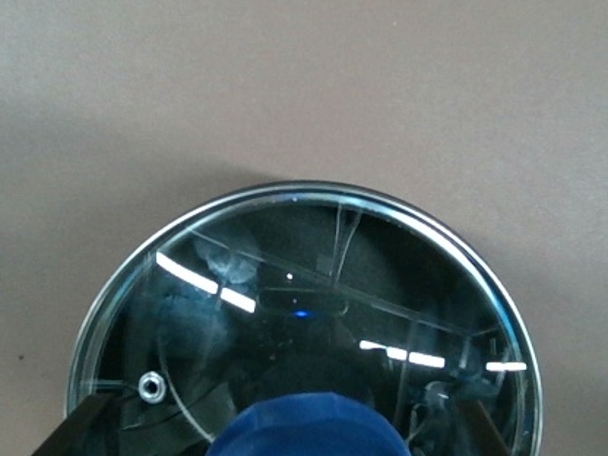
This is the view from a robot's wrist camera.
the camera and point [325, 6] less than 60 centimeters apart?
yes
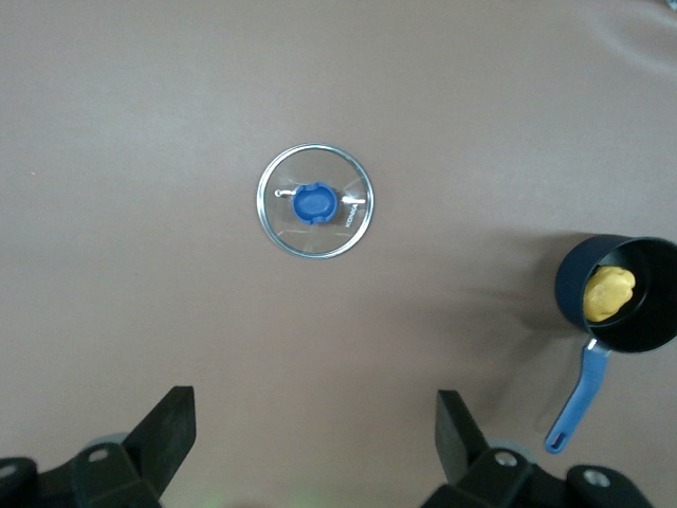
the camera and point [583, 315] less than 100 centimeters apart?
yes
